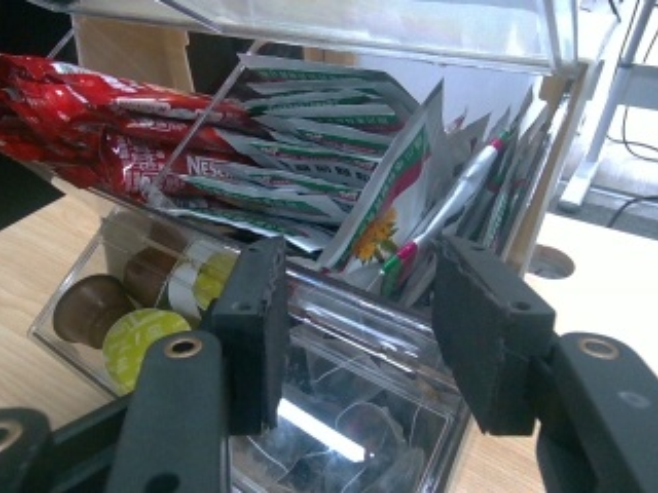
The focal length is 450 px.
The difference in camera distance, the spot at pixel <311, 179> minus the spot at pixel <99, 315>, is -124 mm.
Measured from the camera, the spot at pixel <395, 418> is 231 mm away.
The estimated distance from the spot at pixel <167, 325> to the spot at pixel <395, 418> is 138 mm.
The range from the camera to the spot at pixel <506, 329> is 71 mm.
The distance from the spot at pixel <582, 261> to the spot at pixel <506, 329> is 421 mm.
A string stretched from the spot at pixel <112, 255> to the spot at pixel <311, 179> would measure 212 mm.
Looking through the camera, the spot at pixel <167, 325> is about 259 mm away.
